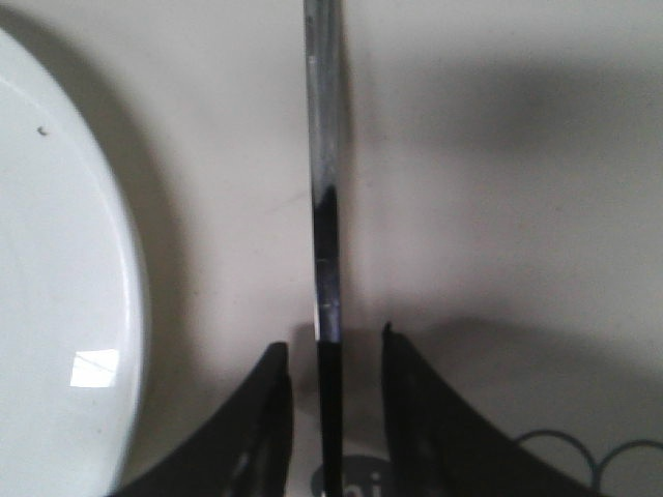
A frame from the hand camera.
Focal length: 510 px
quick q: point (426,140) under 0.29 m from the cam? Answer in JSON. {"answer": true}
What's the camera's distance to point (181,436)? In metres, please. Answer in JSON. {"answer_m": 0.133}
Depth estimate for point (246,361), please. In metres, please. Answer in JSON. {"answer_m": 0.132}
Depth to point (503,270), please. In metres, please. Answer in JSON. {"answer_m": 0.126}
